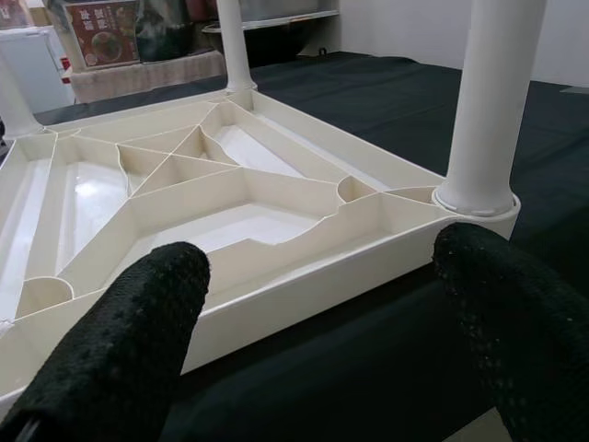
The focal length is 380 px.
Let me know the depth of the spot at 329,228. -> Approximately 252 millimeters.
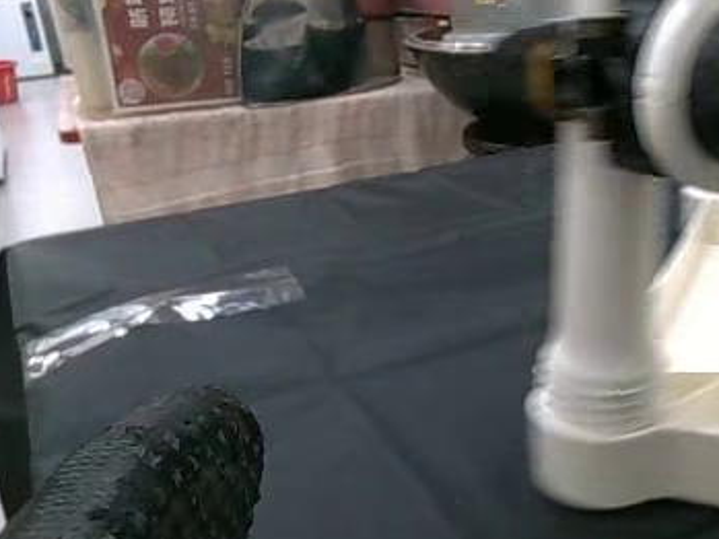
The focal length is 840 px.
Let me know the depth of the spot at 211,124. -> Approximately 1240 millimeters.
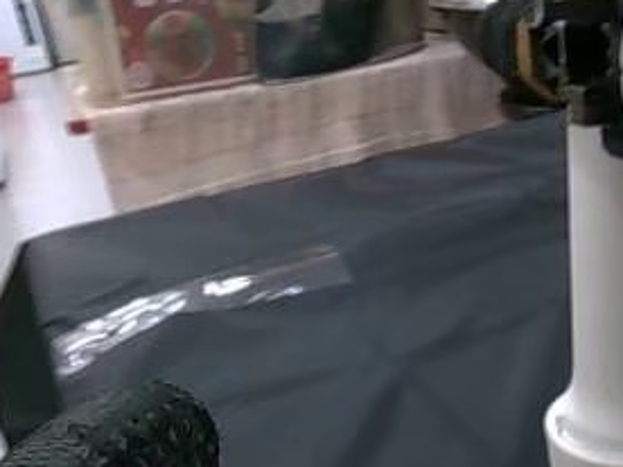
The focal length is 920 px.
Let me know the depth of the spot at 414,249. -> Approximately 559 millimeters.
